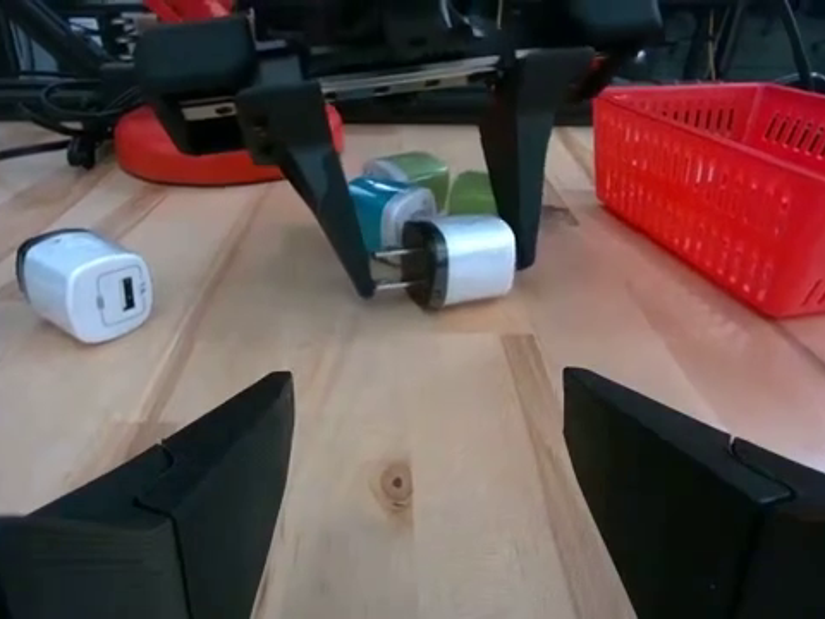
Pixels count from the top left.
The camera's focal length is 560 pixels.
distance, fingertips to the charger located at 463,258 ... 10 centimetres
